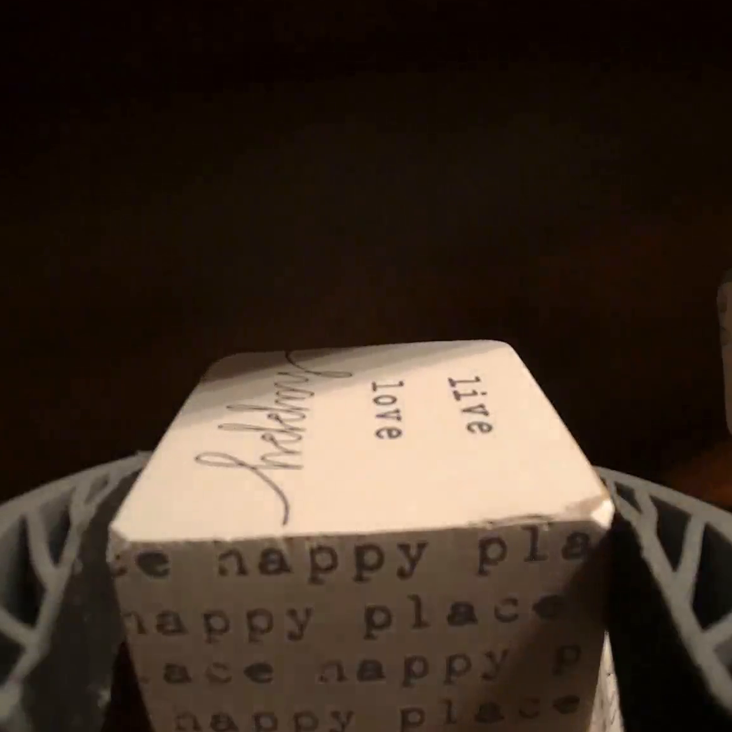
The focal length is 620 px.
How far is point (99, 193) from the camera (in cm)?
30.2
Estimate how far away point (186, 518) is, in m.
0.087
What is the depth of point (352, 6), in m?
0.235
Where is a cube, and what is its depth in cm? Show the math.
Location: (355, 602)
Edge pixels: (125, 630), (600, 605)
Size in the image = sqrt((600 - 125)^2 + (630 - 605)^2) = 476 px
True size ≈ 7.0 cm
Depth = focal length * true size / size in the image = 620 * 7.0 / 476 = 9.1 cm
